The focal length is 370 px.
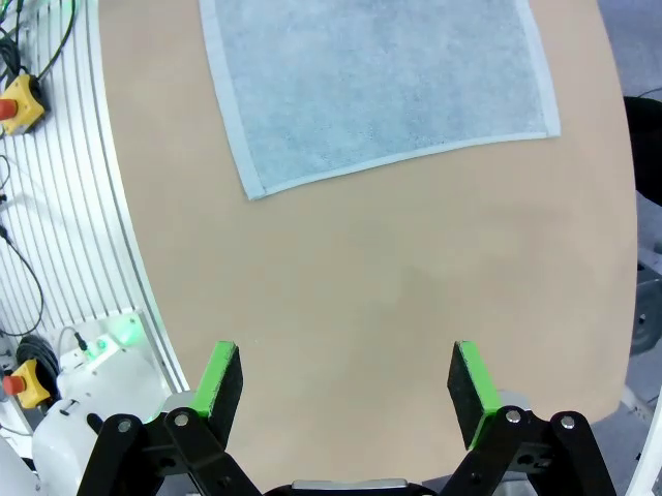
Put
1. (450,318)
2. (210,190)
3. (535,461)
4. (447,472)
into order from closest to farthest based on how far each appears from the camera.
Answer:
1. (535,461)
2. (210,190)
3. (450,318)
4. (447,472)

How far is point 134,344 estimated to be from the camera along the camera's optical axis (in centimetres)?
54.9

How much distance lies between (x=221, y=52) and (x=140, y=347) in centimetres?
46.7

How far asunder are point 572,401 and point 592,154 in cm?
33.6

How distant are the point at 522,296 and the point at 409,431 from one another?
0.714 feet

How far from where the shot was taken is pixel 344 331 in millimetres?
401

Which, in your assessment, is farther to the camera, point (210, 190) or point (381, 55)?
point (210, 190)

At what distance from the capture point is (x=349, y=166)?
360 mm

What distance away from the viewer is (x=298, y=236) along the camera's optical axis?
377 millimetres

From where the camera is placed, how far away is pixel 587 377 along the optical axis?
42.0 centimetres

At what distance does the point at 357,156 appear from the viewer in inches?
14.06

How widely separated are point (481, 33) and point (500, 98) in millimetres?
74

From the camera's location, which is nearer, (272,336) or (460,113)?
(460,113)

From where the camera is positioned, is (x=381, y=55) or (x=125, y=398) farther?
(x=125, y=398)

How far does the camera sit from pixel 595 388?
1.396 ft

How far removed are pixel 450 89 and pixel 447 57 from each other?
3.5 centimetres

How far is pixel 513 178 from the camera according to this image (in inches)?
14.16

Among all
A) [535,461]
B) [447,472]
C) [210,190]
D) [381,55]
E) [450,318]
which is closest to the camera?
[535,461]

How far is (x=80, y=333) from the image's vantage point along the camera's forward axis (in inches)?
21.45

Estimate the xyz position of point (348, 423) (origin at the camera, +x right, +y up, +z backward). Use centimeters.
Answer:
(1.9, -20.4, -43.0)

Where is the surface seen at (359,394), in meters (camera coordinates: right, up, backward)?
(0.031, -0.161, -0.420)

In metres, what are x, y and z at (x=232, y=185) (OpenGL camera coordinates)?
(-0.101, 0.072, -0.366)

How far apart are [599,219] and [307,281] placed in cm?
35.3
